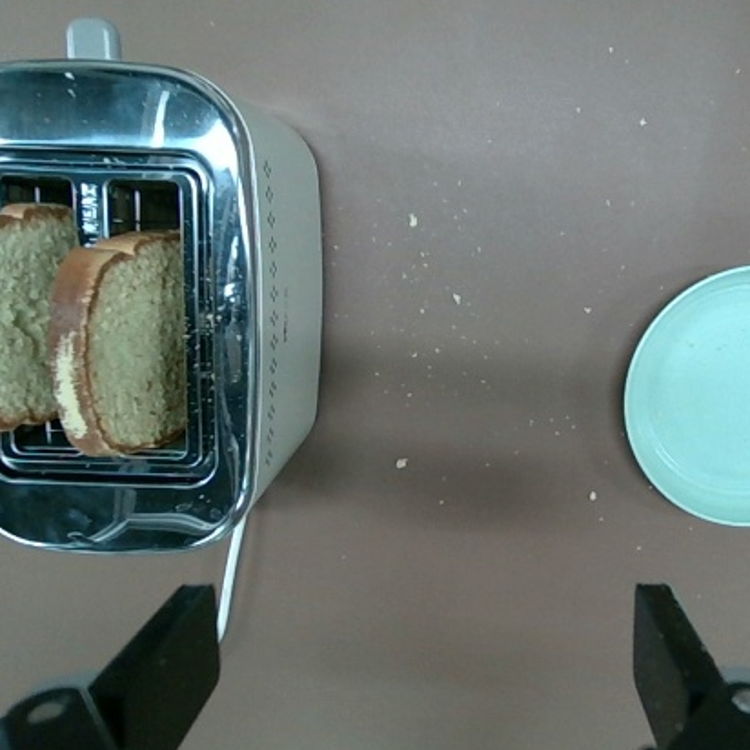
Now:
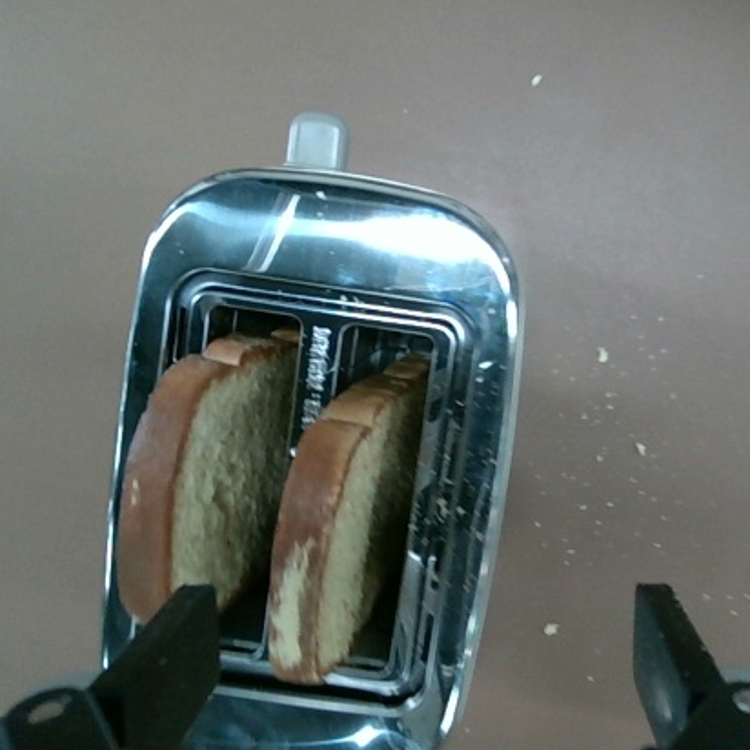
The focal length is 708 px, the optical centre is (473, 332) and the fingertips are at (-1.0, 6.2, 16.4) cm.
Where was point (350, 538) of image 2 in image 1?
[129, 344]
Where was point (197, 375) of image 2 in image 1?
out of view
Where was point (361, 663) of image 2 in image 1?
[164, 452]
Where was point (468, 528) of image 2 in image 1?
[229, 332]
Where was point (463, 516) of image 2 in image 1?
[221, 322]
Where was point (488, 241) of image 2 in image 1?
[209, 98]
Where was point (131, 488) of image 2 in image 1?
out of view
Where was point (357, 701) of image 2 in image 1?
[166, 482]
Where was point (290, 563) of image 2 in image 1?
[60, 351]
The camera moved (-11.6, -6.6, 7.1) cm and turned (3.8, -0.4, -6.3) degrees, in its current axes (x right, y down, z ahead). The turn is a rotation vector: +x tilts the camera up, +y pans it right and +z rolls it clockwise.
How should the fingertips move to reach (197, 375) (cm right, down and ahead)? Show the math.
Same point in image 1: out of view, so can't triangulate
Depth: about 24.1 cm
Right of the camera = (x - centre x) * depth / focal length = (197 - 473) * 24.1 / 708 = -9.4 cm
Down from the camera = (y - centre y) * depth / focal length = (375 - 332) * 24.1 / 708 = 1.5 cm
Offset = (right, down, depth) - fingertips = (-9.4, 1.5, 24.1) - (-1.0, 6.2, 16.4) = (-8.4, -4.7, 7.7) cm
Would closing now pinch that exact spot? no
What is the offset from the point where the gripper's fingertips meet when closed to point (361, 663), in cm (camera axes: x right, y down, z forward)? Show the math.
Same point in image 1: (164, 452)
Lens distortion: small
Without the rotation = (164, 452) rotated by (-3.8, 0.4, 6.3) degrees = (152, 465)
Disparity in x = 152 - 361 = -209 px
Pixels from centre = 152 - 473 = -321 px
Depth = (focal length * move right - pixels from centre * move ahead) / disparity = (708 * (-11.6) - (-321) * 7.1) / (-209) = (-8212.8 - (-2279.1)) / (-209) = -5933.7 / (-209) = 28.4 cm
Right of the camera = (x - centre x) * depth / focal length = (361 - 473) * 28.4 / 708 = -4.5 cm
Down from the camera = (y - centre y) * depth / focal length = (663 - 332) * 28.4 / 708 = 13.3 cm
Offset = (right, down, depth) - fingertips = (-4.5, 13.3, 28.4) - (-1.0, 6.2, 16.4) = (-3.5, 7.1, 12.0) cm
Would closing now pinch that exact spot? no
